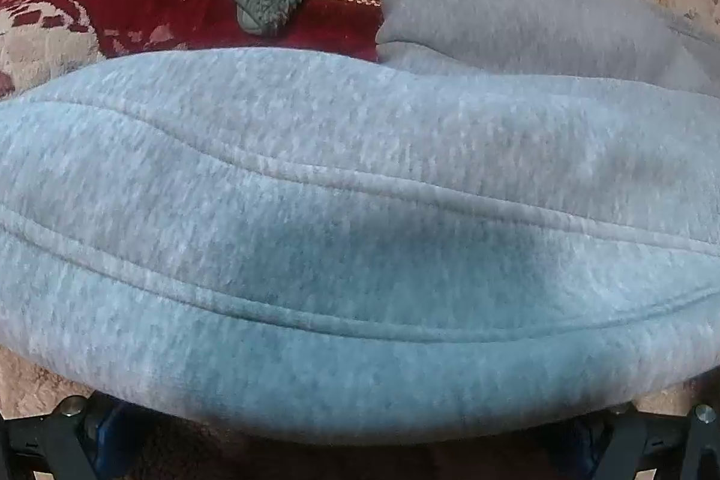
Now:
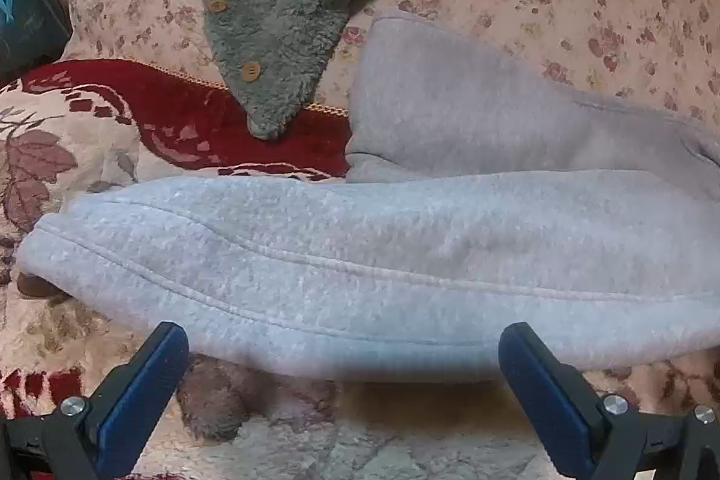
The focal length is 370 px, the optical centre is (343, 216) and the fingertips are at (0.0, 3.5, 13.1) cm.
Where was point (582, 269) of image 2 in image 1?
out of view
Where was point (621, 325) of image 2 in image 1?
out of view
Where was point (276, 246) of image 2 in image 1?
[293, 157]
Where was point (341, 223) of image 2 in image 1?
[418, 112]
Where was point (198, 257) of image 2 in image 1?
[130, 185]
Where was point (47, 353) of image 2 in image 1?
out of view
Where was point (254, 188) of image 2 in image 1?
[249, 58]
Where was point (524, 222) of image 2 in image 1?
[664, 142]
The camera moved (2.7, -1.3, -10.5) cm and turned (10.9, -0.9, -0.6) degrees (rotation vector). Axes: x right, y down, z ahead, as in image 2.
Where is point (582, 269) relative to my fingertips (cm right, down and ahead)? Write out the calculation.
Same point in image 1: out of view, so can't triangulate
Depth ~ 19.6 cm
Right of the camera ~ 15.1 cm
Down from the camera ~ 3.3 cm
Offset = (right, down, depth) - fingertips = (15.1, 3.3, 19.6) - (0.0, 3.5, 13.1) = (15.1, -0.2, 6.5) cm
If I closed now, would that point be between the fingertips? no
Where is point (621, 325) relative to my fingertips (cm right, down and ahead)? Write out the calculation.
Same point in image 1: out of view, so can't triangulate
Depth ~ 16.3 cm
Right of the camera ~ 16.2 cm
Down from the camera ~ 6.3 cm
Offset = (right, down, depth) - fingertips = (16.2, 6.3, 16.3) - (0.0, 3.5, 13.1) = (16.2, 2.8, 3.2) cm
If I closed now, would that point be between the fingertips? no
